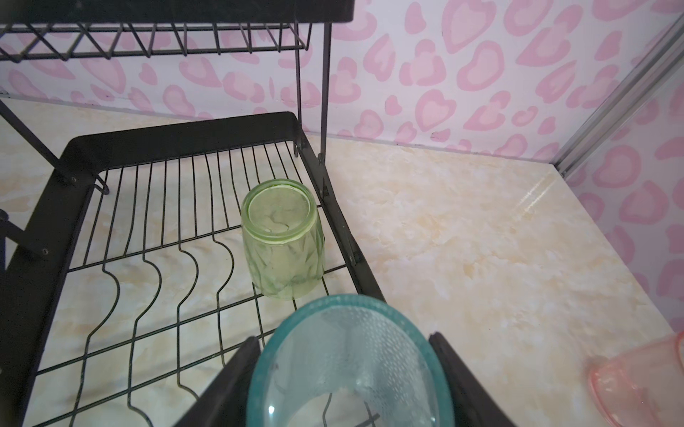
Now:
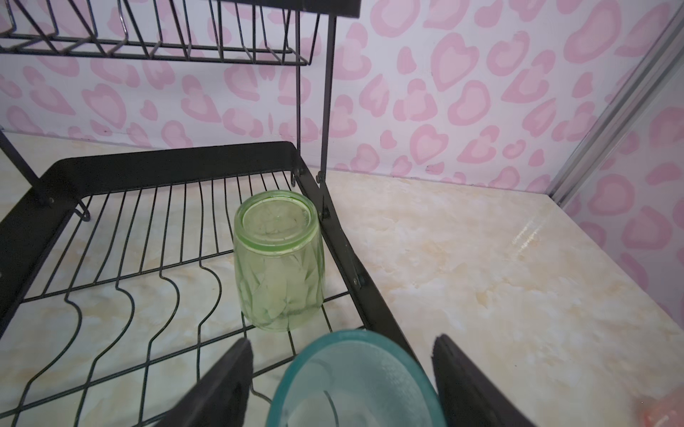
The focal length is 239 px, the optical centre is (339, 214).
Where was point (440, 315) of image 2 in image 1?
[427, 285]
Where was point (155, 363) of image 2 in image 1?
[184, 323]
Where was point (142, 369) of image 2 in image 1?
[175, 328]
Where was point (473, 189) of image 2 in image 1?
[477, 158]
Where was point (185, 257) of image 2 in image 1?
[199, 230]
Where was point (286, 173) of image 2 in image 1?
[289, 143]
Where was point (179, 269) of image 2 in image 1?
[195, 242]
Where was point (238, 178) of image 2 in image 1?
[242, 149]
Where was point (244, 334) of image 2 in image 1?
[255, 300]
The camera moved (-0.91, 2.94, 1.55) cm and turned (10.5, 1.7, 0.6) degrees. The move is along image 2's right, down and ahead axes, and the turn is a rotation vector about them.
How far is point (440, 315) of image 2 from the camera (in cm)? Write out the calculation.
Match in image 1: (427, 285)
Lens distortion: small
Corrected for the turn = (427, 285) rotated by (-10.5, -1.7, -0.6) degrees = (426, 334)
Disparity in y = 334 - 315 = 19 px
Pixels from centre = 334 - 214 = 120 px
Depth = (focal length * move down - pixels from centre * move ahead) / disparity = (239 * 2.94 - 120 * 1.55) / 19 = (702.66 - 186) / 19 = 516.66 / 19 = 27.2 cm
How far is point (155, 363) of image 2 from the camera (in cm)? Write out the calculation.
Match in image 1: (184, 323)
Lens distortion: small, but non-square pixels can throw off triangulation
Estimated depth: about 19.5 cm
